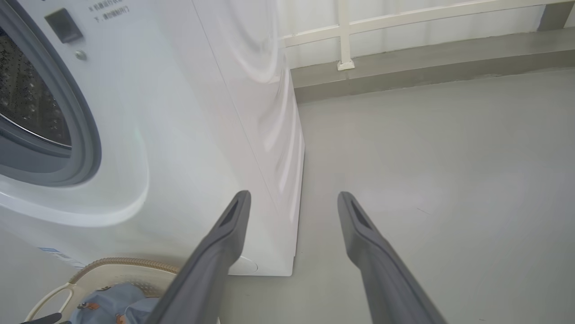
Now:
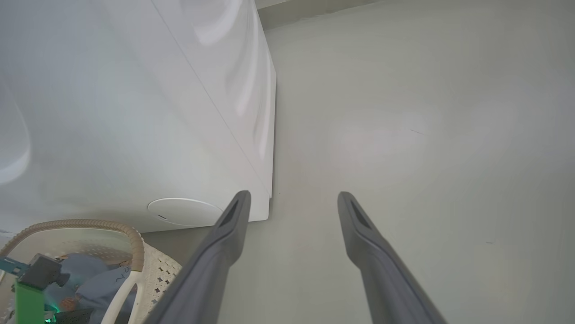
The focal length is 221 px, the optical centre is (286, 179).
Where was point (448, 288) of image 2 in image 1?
out of view
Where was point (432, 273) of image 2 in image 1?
out of view
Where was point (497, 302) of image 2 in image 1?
out of view
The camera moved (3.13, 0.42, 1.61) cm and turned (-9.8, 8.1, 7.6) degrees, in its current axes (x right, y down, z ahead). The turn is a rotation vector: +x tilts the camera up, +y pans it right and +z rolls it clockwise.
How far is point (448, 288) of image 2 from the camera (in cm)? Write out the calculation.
Match in image 1: out of view, so can't triangulate
Depth by eye ≈ 29.0 cm
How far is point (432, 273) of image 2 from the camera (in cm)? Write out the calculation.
Match in image 1: out of view, so can't triangulate
Depth by eye ≈ 29.5 cm
